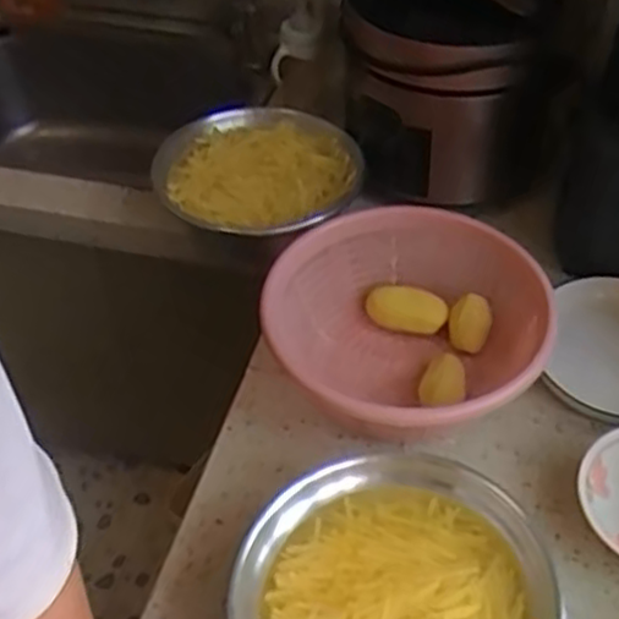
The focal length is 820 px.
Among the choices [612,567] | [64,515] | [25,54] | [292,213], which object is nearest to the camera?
[64,515]

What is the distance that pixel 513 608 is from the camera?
651 mm

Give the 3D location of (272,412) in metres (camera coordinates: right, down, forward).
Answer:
(-0.037, 0.106, 0.857)

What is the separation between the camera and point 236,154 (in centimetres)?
103.5

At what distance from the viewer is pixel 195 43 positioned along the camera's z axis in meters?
1.339

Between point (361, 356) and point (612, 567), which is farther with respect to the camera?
point (361, 356)

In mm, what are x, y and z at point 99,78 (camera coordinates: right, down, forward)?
(-347, -386, 1428)

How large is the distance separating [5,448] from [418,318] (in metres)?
0.592

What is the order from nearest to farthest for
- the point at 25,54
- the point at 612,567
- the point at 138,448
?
the point at 612,567, the point at 25,54, the point at 138,448

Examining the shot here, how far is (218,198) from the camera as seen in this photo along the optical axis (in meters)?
0.992

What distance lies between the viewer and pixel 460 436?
0.826 metres

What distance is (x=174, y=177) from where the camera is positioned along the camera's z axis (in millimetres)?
1024

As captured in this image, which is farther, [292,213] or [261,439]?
[292,213]

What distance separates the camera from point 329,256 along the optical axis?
34.14 inches

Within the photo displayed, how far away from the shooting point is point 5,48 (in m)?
1.415

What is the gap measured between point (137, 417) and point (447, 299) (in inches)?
38.57

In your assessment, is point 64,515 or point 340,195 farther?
point 340,195

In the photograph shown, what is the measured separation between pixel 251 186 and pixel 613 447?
513mm

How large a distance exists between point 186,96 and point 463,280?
67.9cm

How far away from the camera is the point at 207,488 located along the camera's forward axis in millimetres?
805

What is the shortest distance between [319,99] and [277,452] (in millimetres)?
519

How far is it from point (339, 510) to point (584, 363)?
14.10 inches

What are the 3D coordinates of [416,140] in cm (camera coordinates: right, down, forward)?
(12.8, -20.2, 97.3)
